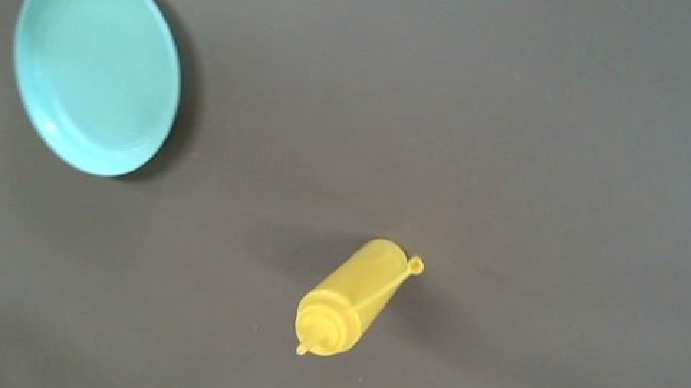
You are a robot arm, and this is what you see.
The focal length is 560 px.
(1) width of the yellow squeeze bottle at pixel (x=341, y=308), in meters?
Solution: 0.044 m
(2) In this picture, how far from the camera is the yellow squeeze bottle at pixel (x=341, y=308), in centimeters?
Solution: 37.2 cm
